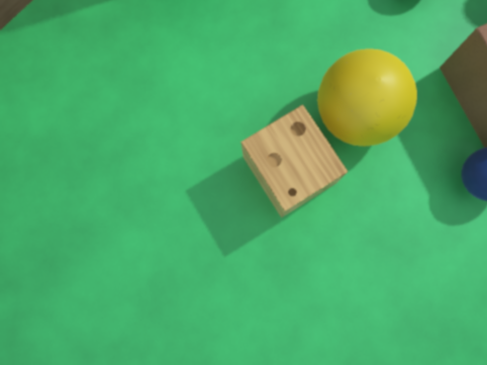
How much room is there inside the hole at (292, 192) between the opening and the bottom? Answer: 0.7 cm.
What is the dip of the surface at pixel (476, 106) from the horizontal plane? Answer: 90°.
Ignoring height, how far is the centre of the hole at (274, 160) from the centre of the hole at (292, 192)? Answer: 2.7 cm.
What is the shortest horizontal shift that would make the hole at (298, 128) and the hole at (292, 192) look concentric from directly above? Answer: 4.7 cm.
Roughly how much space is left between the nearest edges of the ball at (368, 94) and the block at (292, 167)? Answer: 1.1 cm.
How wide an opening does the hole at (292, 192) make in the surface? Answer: 0.6 cm.
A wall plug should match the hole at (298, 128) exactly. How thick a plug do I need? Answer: 1.1 cm.
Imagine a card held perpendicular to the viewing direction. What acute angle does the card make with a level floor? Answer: 10°.
